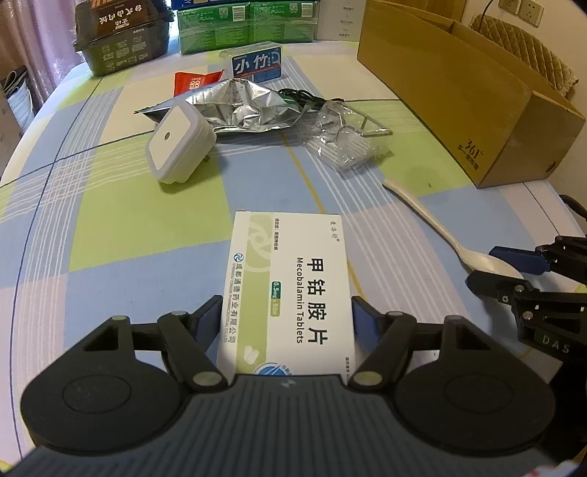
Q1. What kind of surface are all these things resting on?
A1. They are on a table with a plaid pattern in blue, green and off-white.

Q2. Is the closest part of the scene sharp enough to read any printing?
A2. Yes, the printing is legible

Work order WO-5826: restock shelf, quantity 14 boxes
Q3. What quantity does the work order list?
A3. 14 boxes

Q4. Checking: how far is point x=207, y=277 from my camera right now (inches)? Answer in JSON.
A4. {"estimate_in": 6.7}

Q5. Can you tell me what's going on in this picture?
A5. A medicine box stands in front of two black gripper fingers on a table, with a white spoon held by another black gripper at the right and assorted packages behind.

